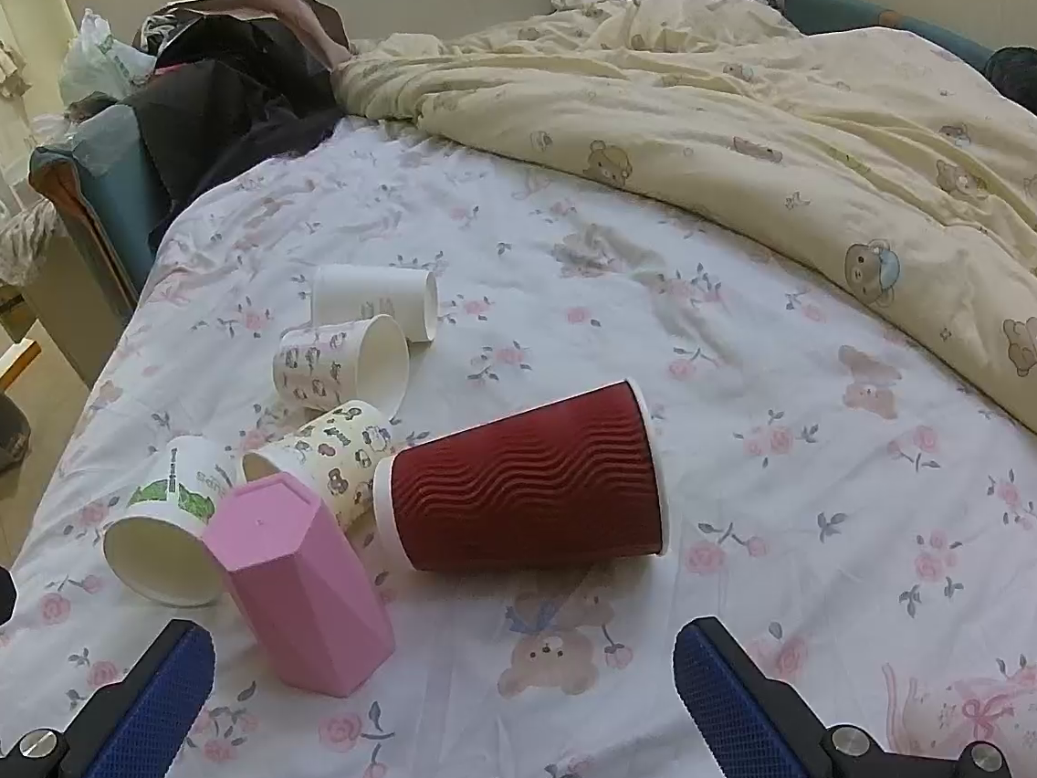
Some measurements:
Seen from the camera, does reaching the red ribbed cup @ 554,485 from its left put the hand between the pink hexagonal cup @ 300,588 and the red ribbed cup @ 554,485?
Yes.
To stack the pink hexagonal cup @ 300,588 on top of the red ribbed cup @ 554,485, which way across the picture must the pink hexagonal cup @ 300,588 be moved, right or left?
Right.
